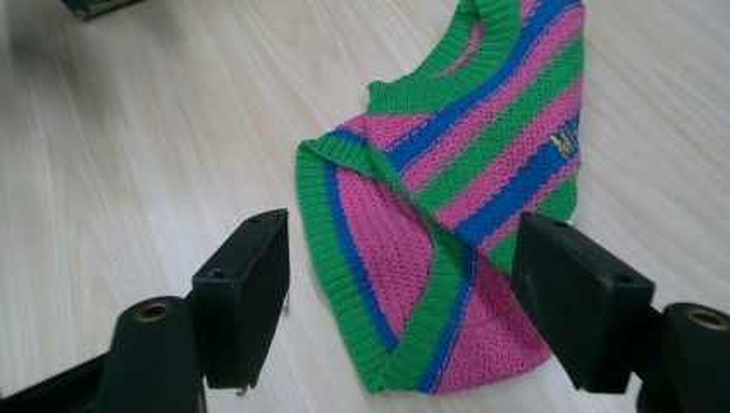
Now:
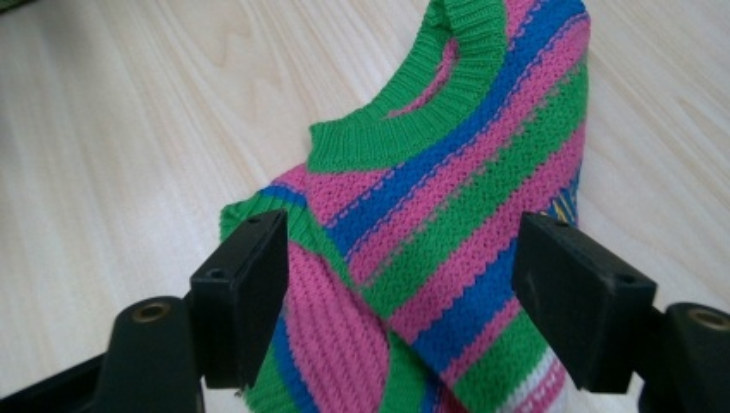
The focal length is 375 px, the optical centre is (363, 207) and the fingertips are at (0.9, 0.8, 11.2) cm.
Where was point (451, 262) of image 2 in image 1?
[482, 177]
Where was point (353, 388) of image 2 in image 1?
[405, 276]
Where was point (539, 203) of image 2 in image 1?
[549, 129]
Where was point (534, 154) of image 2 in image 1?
[544, 95]
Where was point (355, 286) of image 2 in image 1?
[408, 193]
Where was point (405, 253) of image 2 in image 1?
[445, 172]
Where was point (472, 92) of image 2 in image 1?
[495, 58]
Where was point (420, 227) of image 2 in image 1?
[456, 154]
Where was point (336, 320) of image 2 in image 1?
[391, 225]
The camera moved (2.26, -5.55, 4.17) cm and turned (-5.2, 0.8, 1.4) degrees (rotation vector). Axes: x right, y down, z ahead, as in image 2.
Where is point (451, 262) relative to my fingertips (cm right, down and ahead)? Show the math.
Match in image 1: (482, 177)
Lens distortion: small
Without the rotation = (482, 177) rotated by (5.2, -0.8, -1.4) degrees = (476, 140)
Parallax in y = 140 − 262 = -122 px
Pixels from centre = 140 − 207 = -67 px
Depth = (focal length × move down − pixels from centre × move ahead) ÷ parallax = (375 × (-5.55) − (-67) × 4.17) ÷ (-122) = (-2081.25 − (-279.39)) ÷ (-122) = -1801.86 ÷ (-122) = 14.8 cm
Right of the camera = (x − centre x) × depth ÷ focal length = (451 − 363) × 14.8 ÷ 375 = 3.5 cm
Down from the camera = (y − centre y) × depth ÷ focal length = (262 − 207) × 14.8 ÷ 375 = 2.2 cm
From the fingertips = (right, down, depth) − fingertips = (3.5, 2.2, 14.8) − (0.9, 0.8, 11.2) = (2.6, 1.4, 3.6) cm
Between the fingers? no
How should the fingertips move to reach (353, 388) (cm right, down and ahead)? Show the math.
Match in image 1: (405, 276)
Lens distortion: small
Without the rotation = (405, 276) rotated by (5.2, -0.8, -1.4) degrees = (400, 240)
Parallax in y = 240 − 388 = -148 px
Pixels from centre = 240 − 207 = 33 px
Depth = (focal length × move down − pixels from centre × move ahead) ÷ parallax = (375 × (-5.55) − 33 × 4.17) ÷ (-148) = (-2081.25 − 137.61) ÷ (-148) = -2218.86 ÷ (-148) = 15.0 cm
Right of the camera = (x − centre x) × depth ÷ focal length = (353 − 363) × 15.0 ÷ 375 = -0.4 cm
Down from the camera = (y − centre y) × depth ÷ focal length = (388 − 207) × 15.0 ÷ 375 = 7.2 cm
From the fingertips = (right, down, depth) − fingertips = (-0.4, 7.2, 15.0) − (0.9, 0.8, 11.2) = (-1.3, 6.4, 3.8) cm
Between the fingers? no
